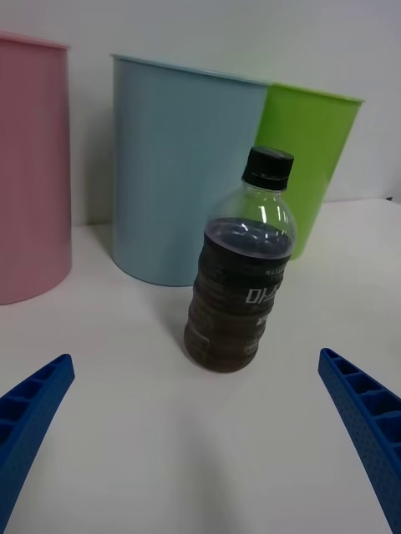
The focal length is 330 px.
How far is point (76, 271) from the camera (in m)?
0.38
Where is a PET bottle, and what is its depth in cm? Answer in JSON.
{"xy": [241, 274], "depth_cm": 22.8}
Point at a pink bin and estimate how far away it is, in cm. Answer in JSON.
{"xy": [29, 167], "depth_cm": 26.8}
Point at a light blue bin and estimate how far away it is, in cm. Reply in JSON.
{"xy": [184, 167], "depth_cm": 31.1}
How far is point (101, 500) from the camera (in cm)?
18.6
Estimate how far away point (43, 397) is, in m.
0.12
